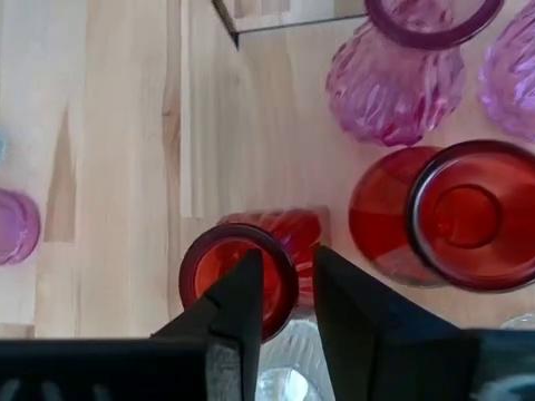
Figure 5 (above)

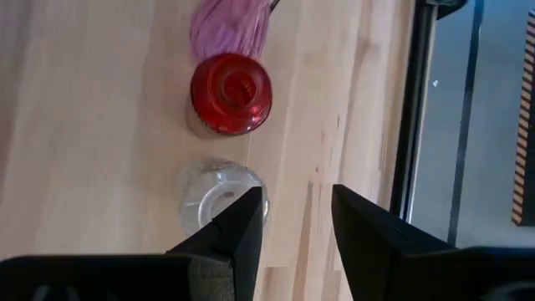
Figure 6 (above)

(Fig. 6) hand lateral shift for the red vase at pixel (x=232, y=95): 3.2 cm to the left
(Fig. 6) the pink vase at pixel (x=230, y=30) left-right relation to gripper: Left
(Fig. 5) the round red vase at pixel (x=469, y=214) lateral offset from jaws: 5.7 cm to the right
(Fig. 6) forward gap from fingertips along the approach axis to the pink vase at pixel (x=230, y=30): 14.4 cm
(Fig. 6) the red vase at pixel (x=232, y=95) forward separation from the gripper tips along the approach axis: 4.9 cm
